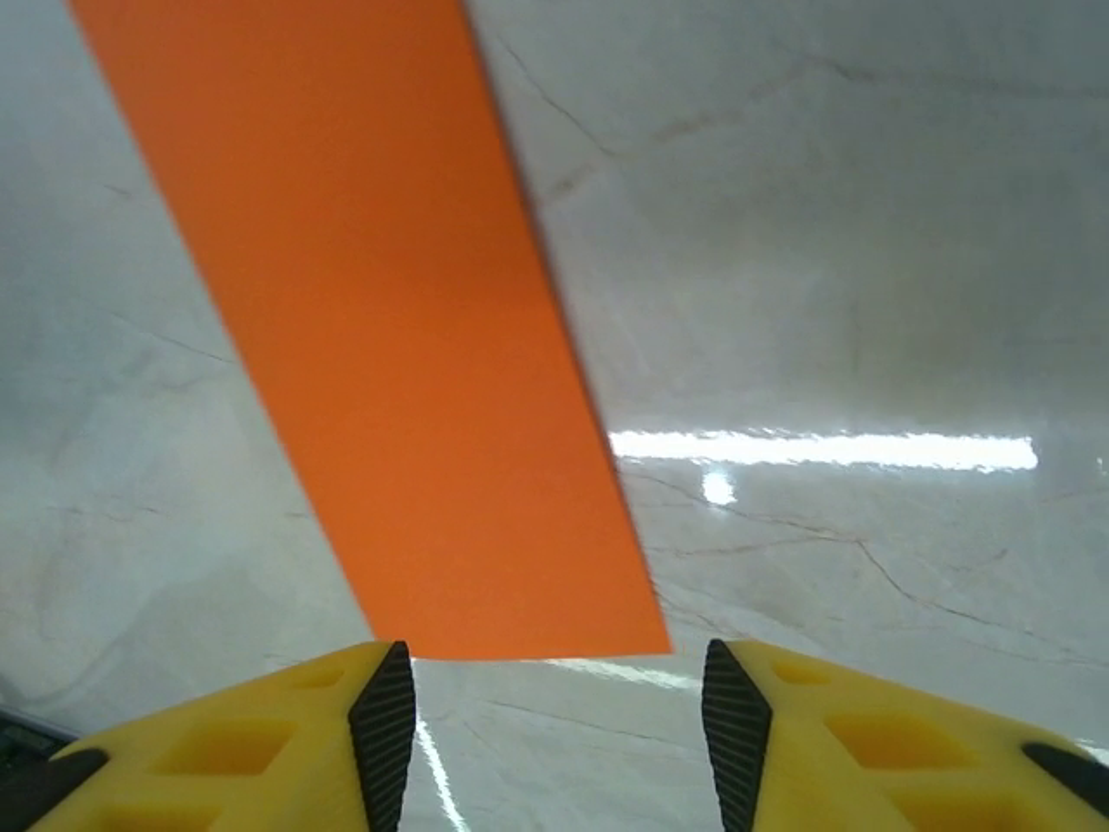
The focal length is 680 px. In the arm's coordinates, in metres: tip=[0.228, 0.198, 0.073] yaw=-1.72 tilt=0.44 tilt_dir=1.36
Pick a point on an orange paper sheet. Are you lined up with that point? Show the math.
Orange paper sheet: at (321, 139)
Where the gripper would land: (679, 471)
Offset right in the image: about -0.082 m
Offset up in the image: about 0.065 m
Image right, in the arm's axes = (cos(yaw), sin(yaw)) = (cos(-1.72), sin(-1.72)) = (-0.149, -0.989)
Image up, in the arm's axes = (-sin(yaw), cos(yaw)) = (0.989, -0.149)
Move = offset right * image right + offset up * image up = -0.082 * (-0.149, -0.989) + 0.065 * (0.989, -0.149) = (0.077, 0.071) m
New position = tip + move = (0.228, 0.198) + (0.077, 0.071) = (0.305, 0.269) m
Distance to move = sqrt(0.077^2 + 0.071^2) = 0.105 m
Lined up (within 0.02 m)? 0.105 >= 0.02, so no
